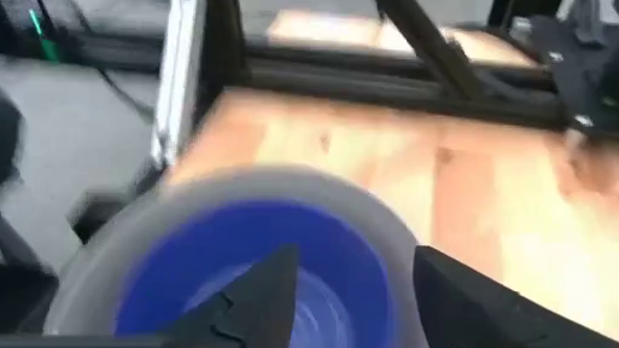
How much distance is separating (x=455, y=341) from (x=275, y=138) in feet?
0.874

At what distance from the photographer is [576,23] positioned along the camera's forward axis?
410mm

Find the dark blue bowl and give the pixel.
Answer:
(337,272)

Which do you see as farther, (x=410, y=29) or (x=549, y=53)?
(x=549, y=53)

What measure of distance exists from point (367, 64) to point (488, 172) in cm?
15.8

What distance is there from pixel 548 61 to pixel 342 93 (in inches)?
7.89

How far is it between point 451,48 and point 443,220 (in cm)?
14.5

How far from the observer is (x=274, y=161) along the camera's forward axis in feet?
1.008

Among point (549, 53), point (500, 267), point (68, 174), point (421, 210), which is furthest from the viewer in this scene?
point (68, 174)

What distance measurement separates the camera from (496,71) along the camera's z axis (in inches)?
14.35

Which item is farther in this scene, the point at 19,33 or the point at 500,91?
the point at 19,33

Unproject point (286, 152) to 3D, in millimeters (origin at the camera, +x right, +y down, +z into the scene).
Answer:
(-18, -17, 314)

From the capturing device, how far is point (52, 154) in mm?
1272

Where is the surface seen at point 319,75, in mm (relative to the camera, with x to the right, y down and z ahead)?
(10, -92, 371)

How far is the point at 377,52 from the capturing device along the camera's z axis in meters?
0.395

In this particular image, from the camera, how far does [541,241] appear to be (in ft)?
0.806

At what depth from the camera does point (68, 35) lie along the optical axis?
427 mm

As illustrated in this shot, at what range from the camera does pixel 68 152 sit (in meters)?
1.293
